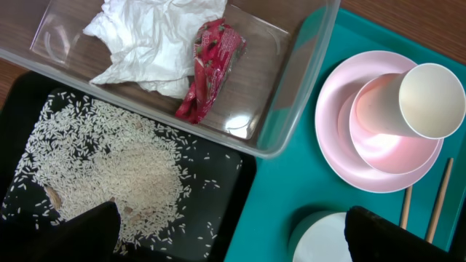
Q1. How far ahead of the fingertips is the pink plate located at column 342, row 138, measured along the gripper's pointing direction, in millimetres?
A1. The forward offset of the pink plate located at column 342, row 138 from the gripper's fingertips along the gripper's pointing direction is 205 millimetres.

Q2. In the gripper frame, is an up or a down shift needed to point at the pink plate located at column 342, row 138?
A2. In the gripper's own frame, pointing straight at the pink plate located at column 342, row 138 requires the gripper to move down.

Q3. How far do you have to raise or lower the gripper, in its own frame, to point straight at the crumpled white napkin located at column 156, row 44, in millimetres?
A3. In gripper coordinates, the vertical correction needed to align with the crumpled white napkin located at column 156, row 44 is 45 millimetres up.

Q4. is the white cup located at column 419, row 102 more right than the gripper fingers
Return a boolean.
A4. true

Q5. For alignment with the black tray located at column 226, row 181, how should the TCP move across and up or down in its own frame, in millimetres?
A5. To center the black tray located at column 226, row 181 on the tool axis, the gripper moves 9 millimetres left and 118 millimetres down.

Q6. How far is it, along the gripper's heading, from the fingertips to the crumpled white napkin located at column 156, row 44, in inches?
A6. Moving straight along its axis, the tool tip reaches the level of the crumpled white napkin located at column 156, row 44 after 8.2 inches.

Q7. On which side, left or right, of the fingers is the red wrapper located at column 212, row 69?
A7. In the photo, the red wrapper located at column 212, row 69 is found to the left of the gripper.

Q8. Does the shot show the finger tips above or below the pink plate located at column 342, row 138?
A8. The finger tips appear below the pink plate located at column 342, row 138 in the shot.

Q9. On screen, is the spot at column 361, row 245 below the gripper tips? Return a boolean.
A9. True.

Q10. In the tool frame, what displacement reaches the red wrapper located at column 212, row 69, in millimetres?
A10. Using the gripper's own axes, the move from the fingertips to the red wrapper located at column 212, row 69 is 22 millimetres left, 22 millimetres up and 180 millimetres forward.

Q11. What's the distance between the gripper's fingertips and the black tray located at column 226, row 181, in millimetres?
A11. Right now, the black tray located at column 226, row 181 is 210 millimetres from the gripper tips.

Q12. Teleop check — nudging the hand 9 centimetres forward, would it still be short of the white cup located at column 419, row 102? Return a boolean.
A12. true

